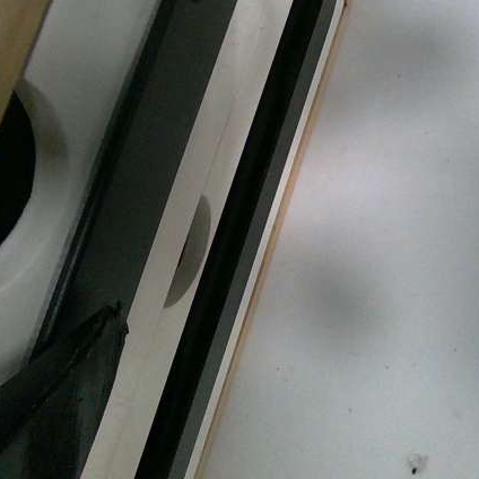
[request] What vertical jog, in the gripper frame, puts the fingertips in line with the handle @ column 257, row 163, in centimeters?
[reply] up: 2cm
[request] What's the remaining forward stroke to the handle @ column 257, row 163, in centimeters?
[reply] ~3cm
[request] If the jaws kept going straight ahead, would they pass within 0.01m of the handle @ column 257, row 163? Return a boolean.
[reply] false
